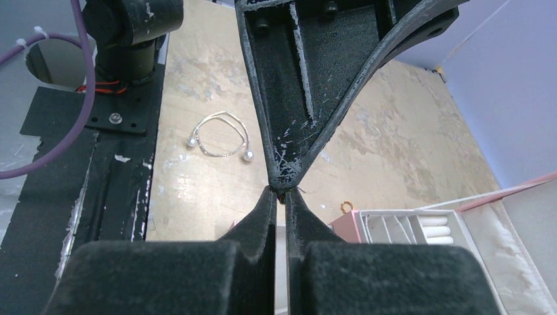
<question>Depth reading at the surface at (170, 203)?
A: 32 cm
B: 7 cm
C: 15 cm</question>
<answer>A</answer>
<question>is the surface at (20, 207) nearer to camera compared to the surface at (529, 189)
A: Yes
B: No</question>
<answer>A</answer>
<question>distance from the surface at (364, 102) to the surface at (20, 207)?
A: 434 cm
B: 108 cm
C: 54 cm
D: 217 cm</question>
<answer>C</answer>
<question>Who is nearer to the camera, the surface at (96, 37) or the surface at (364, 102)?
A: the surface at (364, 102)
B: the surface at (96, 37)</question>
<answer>B</answer>
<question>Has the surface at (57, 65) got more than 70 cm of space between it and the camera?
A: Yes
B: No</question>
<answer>B</answer>
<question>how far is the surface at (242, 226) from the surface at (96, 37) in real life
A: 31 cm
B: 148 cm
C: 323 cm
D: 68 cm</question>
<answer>A</answer>
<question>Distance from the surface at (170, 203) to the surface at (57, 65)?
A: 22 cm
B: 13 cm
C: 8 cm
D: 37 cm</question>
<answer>A</answer>
